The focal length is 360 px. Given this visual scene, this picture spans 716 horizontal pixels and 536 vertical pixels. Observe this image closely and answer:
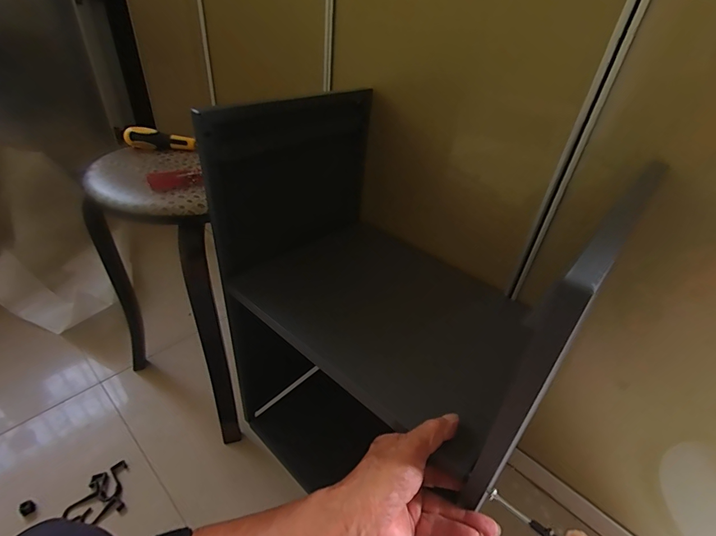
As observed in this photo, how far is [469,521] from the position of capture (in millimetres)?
305

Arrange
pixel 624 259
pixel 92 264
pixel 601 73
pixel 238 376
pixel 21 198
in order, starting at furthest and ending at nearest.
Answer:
pixel 21 198 → pixel 92 264 → pixel 624 259 → pixel 238 376 → pixel 601 73

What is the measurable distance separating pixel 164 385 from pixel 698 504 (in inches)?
41.34

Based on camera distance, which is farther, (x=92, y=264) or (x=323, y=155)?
(x=92, y=264)

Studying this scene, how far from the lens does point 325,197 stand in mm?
582

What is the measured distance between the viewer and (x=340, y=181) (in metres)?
0.582

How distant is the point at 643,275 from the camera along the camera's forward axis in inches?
35.50

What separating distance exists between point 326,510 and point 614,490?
80.8cm

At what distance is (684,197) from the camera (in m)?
0.864

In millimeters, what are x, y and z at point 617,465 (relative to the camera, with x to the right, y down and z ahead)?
(560, 426, 785)

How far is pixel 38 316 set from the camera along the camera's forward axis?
2.946 feet

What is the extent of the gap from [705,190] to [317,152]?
0.905 m

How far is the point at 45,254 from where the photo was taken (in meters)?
0.946

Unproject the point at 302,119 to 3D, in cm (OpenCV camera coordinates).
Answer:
(-7.2, -19.4, 47.3)

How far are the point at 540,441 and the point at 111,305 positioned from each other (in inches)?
44.52

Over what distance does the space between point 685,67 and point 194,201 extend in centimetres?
112.3

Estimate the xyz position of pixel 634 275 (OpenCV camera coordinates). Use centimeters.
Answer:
(69.6, 1.9, 91.7)

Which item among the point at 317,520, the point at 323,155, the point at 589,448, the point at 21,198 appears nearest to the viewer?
the point at 317,520

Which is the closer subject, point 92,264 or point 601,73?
point 601,73

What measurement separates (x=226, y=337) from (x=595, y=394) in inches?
33.70

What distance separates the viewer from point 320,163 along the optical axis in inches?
21.19

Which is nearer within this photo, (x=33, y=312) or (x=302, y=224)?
(x=302, y=224)

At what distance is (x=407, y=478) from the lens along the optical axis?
280 millimetres
